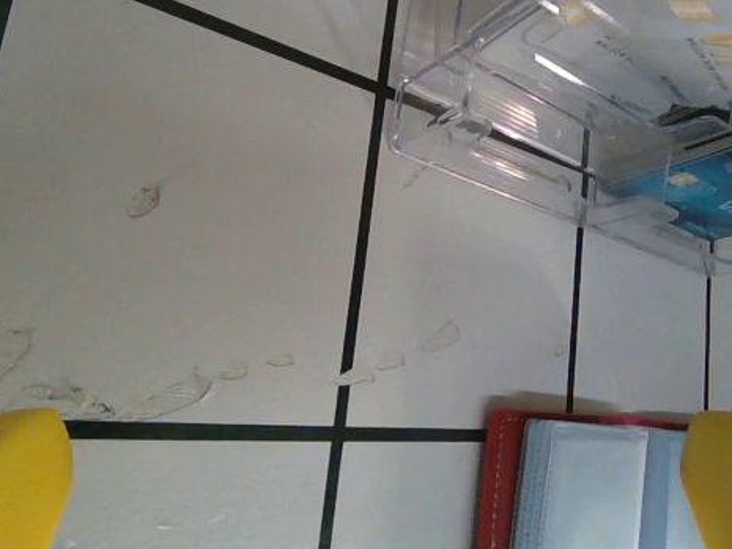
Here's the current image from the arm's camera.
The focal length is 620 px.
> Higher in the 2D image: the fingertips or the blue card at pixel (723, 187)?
The blue card at pixel (723, 187).
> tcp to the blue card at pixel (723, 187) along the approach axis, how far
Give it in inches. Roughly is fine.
6 inches.
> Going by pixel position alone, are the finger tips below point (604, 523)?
No.
